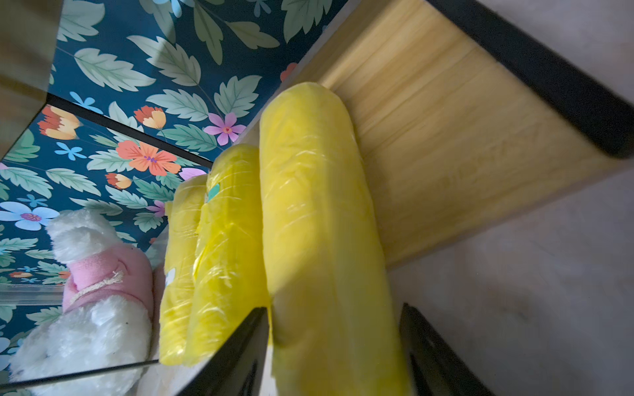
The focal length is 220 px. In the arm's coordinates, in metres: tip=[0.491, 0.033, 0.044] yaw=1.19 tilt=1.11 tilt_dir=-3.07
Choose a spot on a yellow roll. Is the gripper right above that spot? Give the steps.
Yellow roll: at (319, 222)
Spot straight below the gripper: (338, 321)
Error right in the image ≈ 0.005 m, after correcting for the viewing angle (in raw pixels, the point is left of the landing spot)
Error up in the image ≈ 0.035 m
Image right, in the arm's axes = (cos(yaw), sin(yaw)) = (cos(1.19), sin(1.19)) = (0.372, 0.928)
Image up, in the arm's axes = (-sin(yaw), cos(yaw)) = (-0.928, 0.372)
Move = error right × image right + error up × image up = 0.005 × (0.372, 0.928) + 0.035 × (-0.928, 0.372) = (-0.031, 0.018) m
New position = tip + move = (0.491, 0.033) + (-0.031, 0.018) = (0.460, 0.051) m
Distance to move = √((-0.031)² + 0.018²) = 0.036 m
Lined up (within 0.02 m)? 0.036 ≥ 0.02, so no
